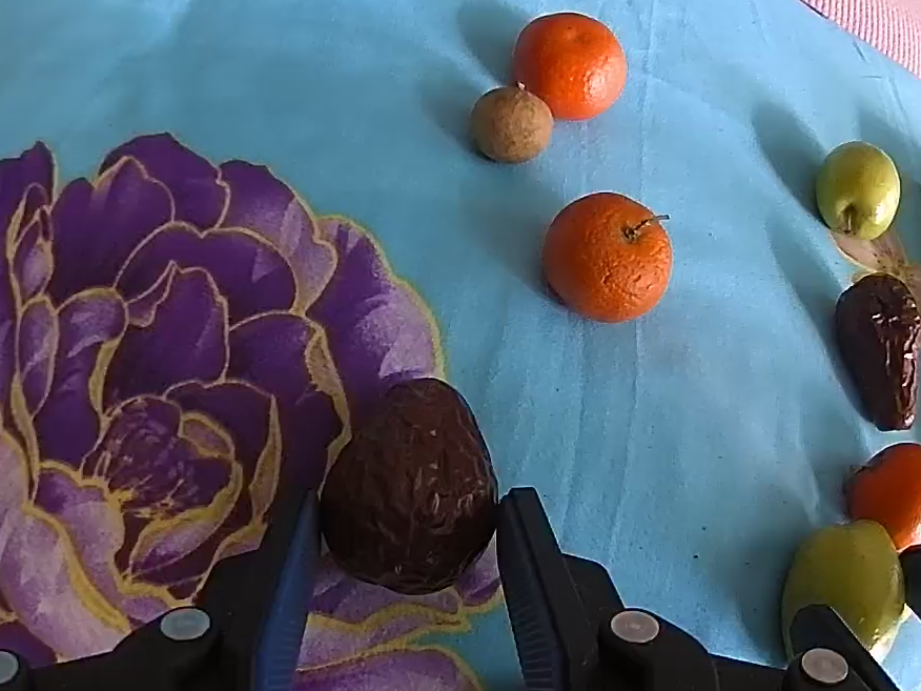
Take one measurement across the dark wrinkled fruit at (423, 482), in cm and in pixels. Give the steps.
True span ≈ 4.0 cm
Endpoints: (360, 577), (471, 412)
Span in pixels = √((471 - 360)² + (577 - 412)²) = 199 px
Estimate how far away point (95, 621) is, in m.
0.117
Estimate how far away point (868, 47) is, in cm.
31.1
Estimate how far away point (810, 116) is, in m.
0.254
